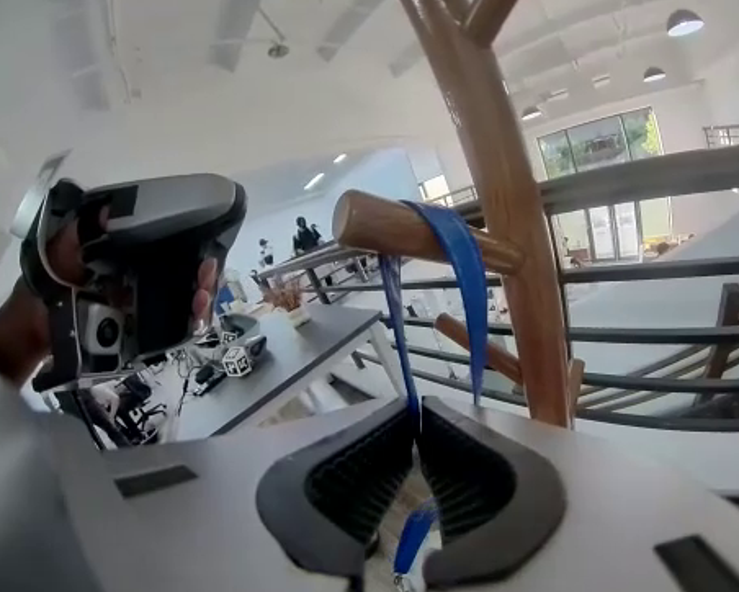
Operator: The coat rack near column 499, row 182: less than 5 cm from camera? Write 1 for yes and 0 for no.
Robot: 0
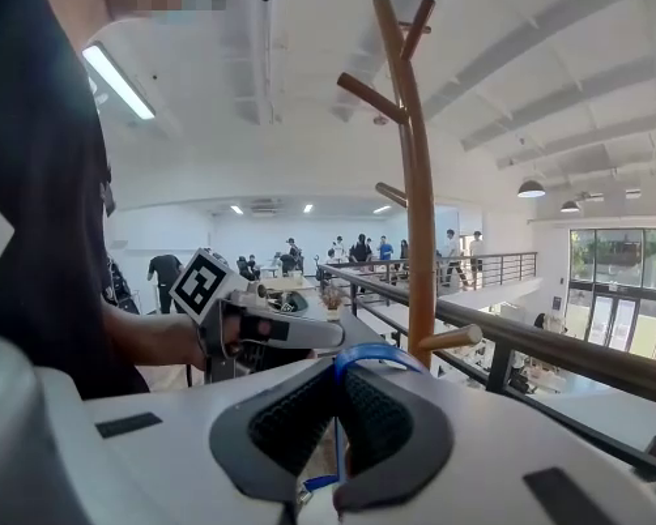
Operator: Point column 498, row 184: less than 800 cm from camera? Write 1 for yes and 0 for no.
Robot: 1
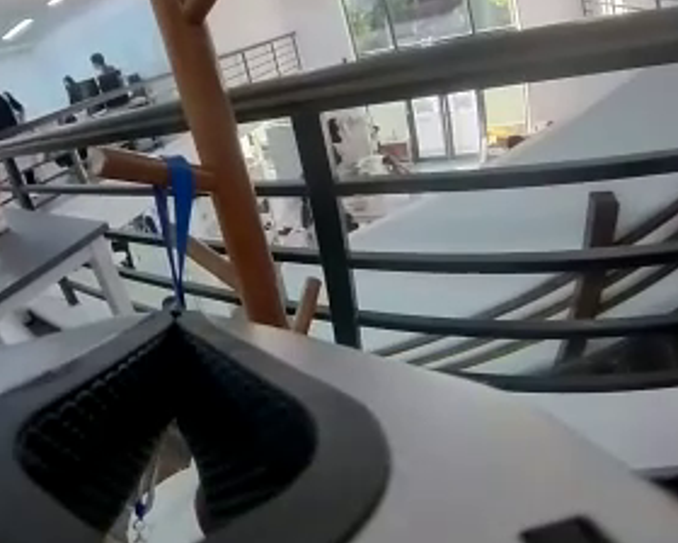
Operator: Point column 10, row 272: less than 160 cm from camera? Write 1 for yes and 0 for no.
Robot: 1
